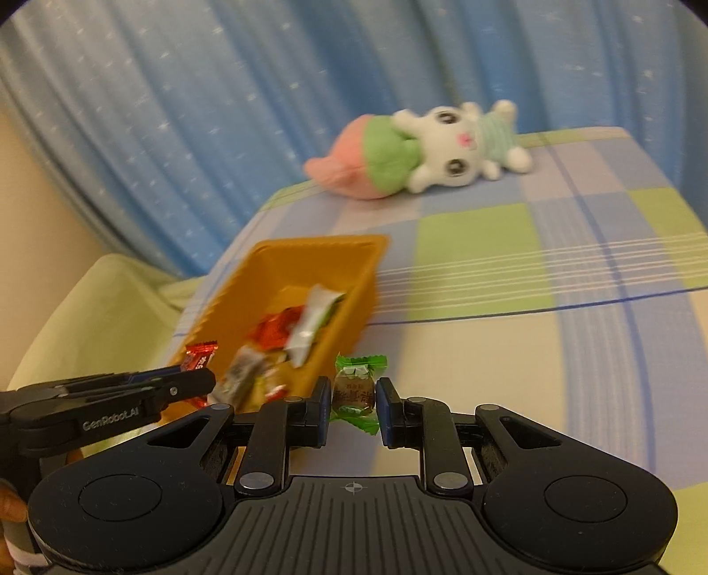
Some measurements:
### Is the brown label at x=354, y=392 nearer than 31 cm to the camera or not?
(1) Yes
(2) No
1

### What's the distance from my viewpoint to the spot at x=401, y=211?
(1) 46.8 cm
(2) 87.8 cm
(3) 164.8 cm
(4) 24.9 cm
1

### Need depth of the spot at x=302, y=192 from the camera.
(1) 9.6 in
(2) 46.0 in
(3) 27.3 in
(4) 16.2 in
3

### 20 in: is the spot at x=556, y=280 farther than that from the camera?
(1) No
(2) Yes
1

